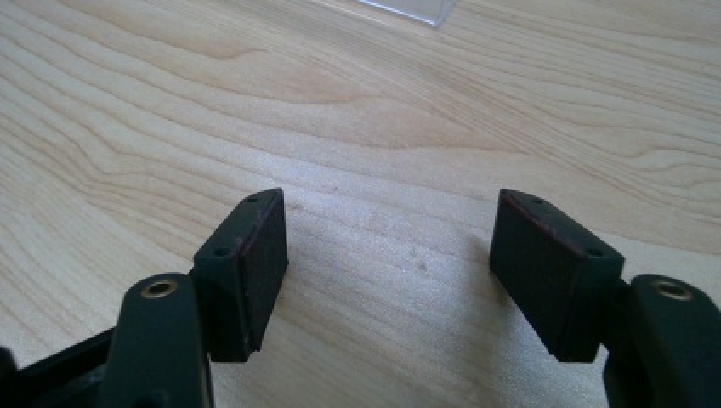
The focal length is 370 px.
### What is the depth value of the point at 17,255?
I'd say 11 cm.

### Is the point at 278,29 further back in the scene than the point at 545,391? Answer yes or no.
yes

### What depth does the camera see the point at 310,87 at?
It's 14 cm away.

